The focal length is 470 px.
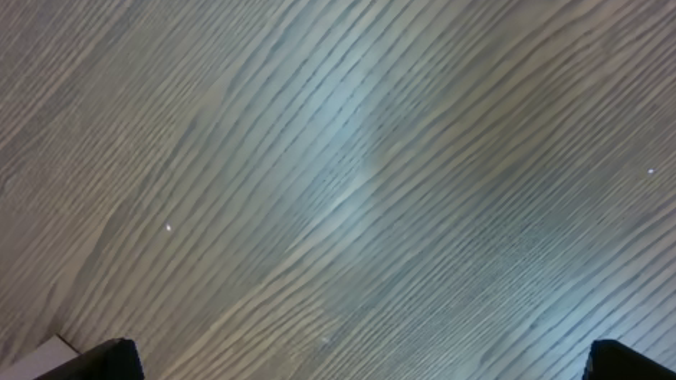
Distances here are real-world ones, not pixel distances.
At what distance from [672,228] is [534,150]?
0.11m

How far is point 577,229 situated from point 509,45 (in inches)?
5.52

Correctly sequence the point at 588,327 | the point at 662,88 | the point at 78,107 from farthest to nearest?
1. the point at 78,107
2. the point at 588,327
3. the point at 662,88

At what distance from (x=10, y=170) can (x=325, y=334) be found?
28.8 centimetres

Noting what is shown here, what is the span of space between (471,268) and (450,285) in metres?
0.02

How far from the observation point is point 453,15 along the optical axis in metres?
0.32

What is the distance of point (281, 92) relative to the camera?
0.34 metres

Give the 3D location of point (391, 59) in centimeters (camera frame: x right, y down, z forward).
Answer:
(3.8, -9.1, 32.7)

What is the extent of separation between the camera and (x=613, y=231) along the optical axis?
0.33 metres

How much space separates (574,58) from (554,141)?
0.188 ft

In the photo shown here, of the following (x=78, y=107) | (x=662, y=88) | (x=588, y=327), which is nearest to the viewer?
(x=662, y=88)

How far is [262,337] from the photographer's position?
38.3 cm

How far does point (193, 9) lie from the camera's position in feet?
1.12

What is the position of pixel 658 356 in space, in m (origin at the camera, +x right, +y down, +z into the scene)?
(0.242, 0.126, 0.339)

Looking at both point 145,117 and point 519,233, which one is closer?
point 519,233

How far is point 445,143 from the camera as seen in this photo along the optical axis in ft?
1.09

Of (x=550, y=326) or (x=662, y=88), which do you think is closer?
(x=662, y=88)

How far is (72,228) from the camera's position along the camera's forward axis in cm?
38.8

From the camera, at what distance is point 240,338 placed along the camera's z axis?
1.265 ft

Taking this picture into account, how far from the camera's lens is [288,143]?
1.145ft

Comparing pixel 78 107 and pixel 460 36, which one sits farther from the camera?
pixel 78 107

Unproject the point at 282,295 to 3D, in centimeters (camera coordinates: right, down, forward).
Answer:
(-4.4, 8.4, 37.3)

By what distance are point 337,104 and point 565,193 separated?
17.6 centimetres
